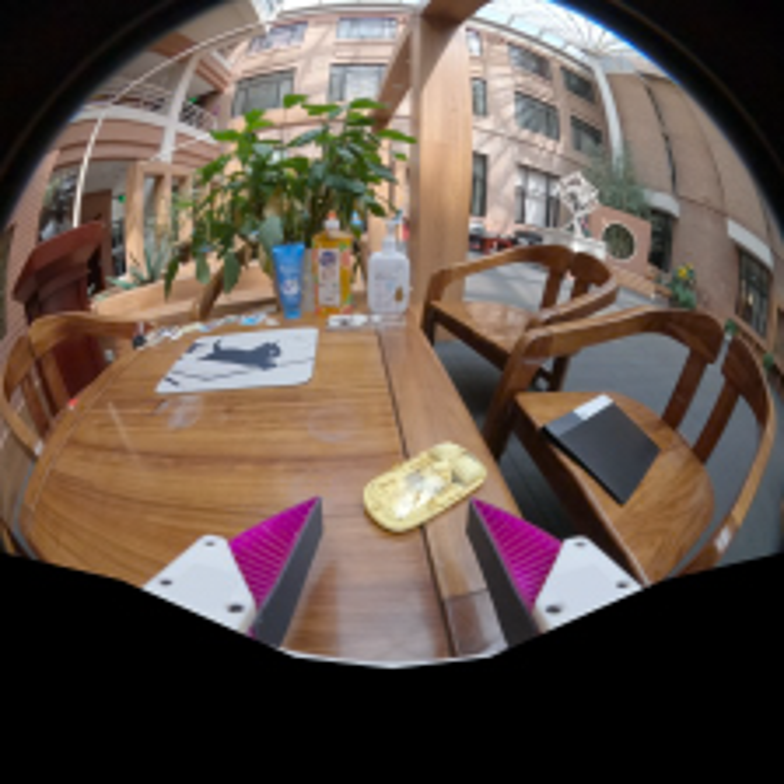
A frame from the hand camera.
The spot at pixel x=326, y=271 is 4.0 in above the work surface.
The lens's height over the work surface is 8.2 in.
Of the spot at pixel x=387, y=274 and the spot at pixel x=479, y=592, the spot at pixel x=387, y=274 is higher.
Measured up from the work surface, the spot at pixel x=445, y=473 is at 0.7 in.
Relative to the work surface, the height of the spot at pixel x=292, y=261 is 4.8 in.
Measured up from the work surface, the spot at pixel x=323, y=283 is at 3.0 in.
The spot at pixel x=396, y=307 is 0.8 in above the work surface.
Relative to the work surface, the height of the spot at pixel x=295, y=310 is 0.6 in.
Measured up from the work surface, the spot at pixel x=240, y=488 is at 0.0 in.
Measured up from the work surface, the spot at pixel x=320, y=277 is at 3.5 in.
